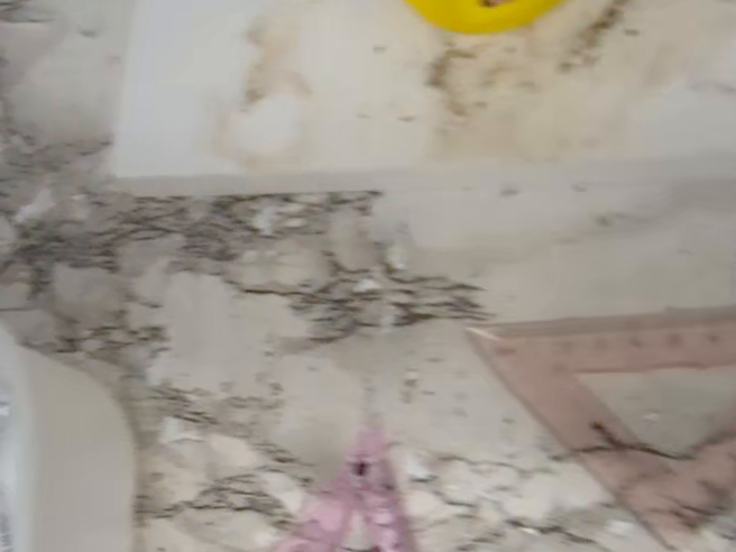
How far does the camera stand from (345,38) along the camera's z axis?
26.9 cm

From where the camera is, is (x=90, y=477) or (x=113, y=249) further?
(x=113, y=249)

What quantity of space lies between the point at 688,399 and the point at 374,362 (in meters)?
0.10

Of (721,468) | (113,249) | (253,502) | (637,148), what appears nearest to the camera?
(721,468)

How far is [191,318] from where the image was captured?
0.28 metres

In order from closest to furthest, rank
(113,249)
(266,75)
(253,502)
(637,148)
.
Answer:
1. (637,148)
2. (253,502)
3. (266,75)
4. (113,249)

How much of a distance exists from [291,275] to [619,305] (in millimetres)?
110

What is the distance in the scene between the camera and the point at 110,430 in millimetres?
254

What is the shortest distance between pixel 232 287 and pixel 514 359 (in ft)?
0.35

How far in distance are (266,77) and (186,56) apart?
0.04 meters

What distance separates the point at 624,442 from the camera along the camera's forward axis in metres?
0.21

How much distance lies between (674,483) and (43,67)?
300 mm

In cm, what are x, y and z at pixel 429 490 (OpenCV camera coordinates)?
(1.9, 6.3, 22.8)

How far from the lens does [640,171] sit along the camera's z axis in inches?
8.93

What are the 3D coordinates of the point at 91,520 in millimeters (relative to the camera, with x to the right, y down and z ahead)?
(-89, 73, 230)

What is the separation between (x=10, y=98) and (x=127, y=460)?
0.18 metres

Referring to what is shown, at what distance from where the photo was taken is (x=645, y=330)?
0.719ft

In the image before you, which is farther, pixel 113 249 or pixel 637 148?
pixel 113 249

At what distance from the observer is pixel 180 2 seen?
11.93 inches

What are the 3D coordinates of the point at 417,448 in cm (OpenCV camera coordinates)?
(1.6, 5.2, 23.4)

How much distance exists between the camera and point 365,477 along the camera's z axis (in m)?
0.24

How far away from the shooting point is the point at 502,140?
23.6 cm
